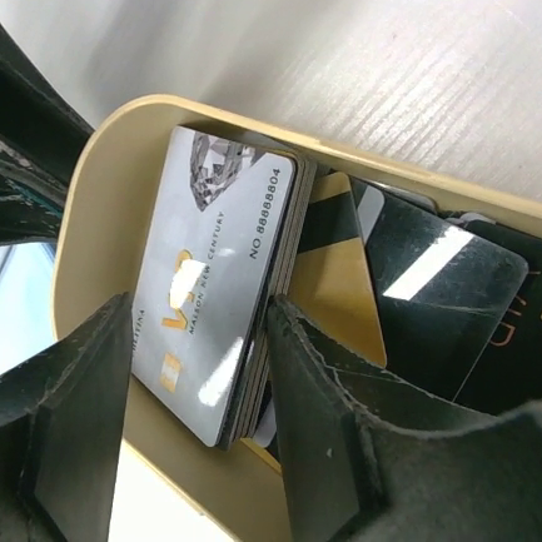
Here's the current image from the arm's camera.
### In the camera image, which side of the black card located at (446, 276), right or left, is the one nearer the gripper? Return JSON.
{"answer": "left"}

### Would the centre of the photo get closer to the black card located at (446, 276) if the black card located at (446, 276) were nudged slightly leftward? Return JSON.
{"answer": "yes"}

